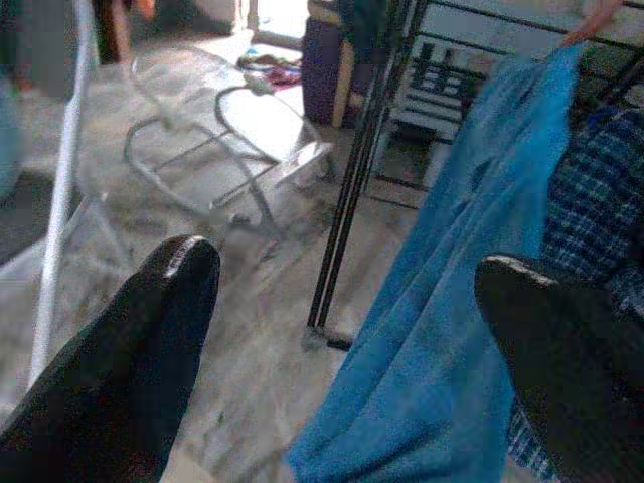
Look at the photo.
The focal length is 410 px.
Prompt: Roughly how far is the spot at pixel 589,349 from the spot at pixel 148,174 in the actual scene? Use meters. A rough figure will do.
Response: Roughly 1.34 m

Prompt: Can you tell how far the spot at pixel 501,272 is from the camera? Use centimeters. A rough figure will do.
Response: Roughly 9 cm

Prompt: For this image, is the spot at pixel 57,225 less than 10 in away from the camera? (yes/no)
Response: No

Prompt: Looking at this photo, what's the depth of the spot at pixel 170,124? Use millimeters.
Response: Roughly 1049 mm

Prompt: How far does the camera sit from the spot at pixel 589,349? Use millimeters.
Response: Roughly 64 mm

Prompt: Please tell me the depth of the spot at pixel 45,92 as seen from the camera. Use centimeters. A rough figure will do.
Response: Roughly 52 cm

